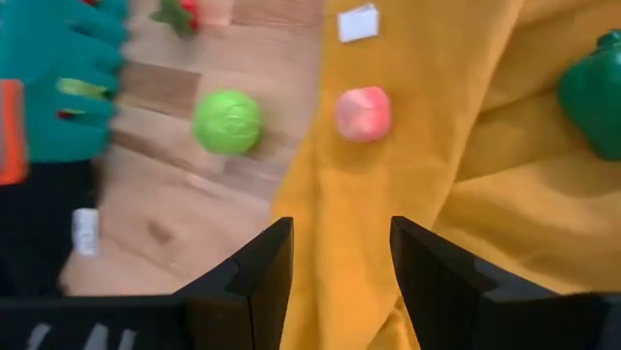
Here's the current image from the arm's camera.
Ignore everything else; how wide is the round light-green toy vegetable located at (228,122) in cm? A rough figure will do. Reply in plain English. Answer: The round light-green toy vegetable located at (228,122) is approximately 5 cm in width.
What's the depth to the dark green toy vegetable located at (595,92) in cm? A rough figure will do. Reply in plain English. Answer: The camera depth at the dark green toy vegetable located at (595,92) is 13 cm.
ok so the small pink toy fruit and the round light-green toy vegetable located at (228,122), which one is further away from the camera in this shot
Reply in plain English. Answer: Between the round light-green toy vegetable located at (228,122) and the small pink toy fruit, the one that lies farther from the camera is the round light-green toy vegetable.
